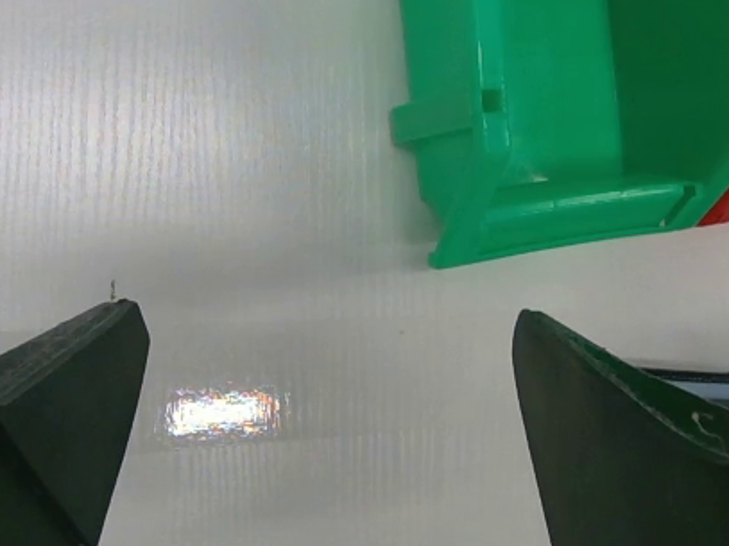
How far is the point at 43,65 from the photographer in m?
0.242

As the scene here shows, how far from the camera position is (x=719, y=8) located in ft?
0.837

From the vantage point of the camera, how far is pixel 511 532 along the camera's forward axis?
31.8 cm

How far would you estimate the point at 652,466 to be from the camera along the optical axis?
0.081 meters

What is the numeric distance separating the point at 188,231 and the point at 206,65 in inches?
2.48

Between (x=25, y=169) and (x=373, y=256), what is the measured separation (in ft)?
0.441

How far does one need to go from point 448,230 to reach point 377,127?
0.057m

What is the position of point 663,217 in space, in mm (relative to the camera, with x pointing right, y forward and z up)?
(123, 289, 23)

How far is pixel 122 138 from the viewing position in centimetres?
25.3

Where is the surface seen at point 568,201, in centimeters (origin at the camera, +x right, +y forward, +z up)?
(7.6, 26.3, 2.7)

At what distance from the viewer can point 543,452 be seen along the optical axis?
0.127m

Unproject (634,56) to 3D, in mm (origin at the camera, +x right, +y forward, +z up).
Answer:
(116, 299, 93)

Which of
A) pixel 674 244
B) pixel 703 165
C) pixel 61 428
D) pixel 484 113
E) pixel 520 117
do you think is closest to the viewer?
pixel 61 428

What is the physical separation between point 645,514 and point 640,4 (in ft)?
0.867

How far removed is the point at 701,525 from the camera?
0.231ft

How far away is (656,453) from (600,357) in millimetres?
33

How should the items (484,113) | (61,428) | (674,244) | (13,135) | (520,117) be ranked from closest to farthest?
(61,428)
(484,113)
(13,135)
(520,117)
(674,244)

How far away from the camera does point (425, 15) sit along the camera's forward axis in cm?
25.2

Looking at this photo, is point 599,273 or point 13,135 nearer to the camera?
point 13,135

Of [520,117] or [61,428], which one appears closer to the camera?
[61,428]

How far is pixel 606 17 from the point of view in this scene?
308 millimetres

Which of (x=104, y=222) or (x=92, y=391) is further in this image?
(x=104, y=222)

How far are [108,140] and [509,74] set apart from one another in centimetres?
16.5
